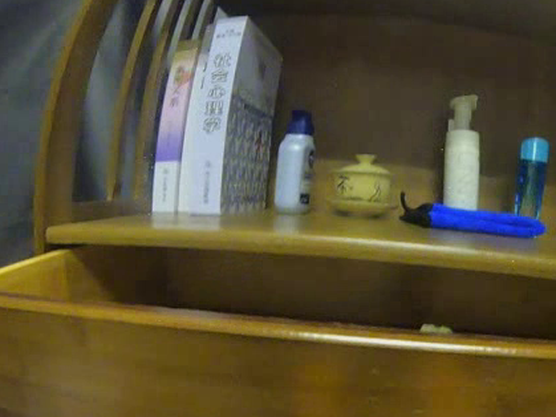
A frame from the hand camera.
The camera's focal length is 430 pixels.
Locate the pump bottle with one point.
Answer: <461, 157>
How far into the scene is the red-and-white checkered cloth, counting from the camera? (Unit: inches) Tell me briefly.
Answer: I don't see any red-and-white checkered cloth in this image.
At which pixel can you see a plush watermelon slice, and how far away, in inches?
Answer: I can't tell, because I don't see any plush watermelon slice.
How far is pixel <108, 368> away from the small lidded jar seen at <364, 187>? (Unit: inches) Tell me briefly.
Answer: My estimate is 15.2 inches.
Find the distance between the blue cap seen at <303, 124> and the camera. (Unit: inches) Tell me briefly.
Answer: 19.5 inches.
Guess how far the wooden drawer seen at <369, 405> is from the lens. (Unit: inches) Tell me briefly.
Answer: That's 4.8 inches.
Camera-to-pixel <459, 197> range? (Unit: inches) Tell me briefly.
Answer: Roughly 19.4 inches.
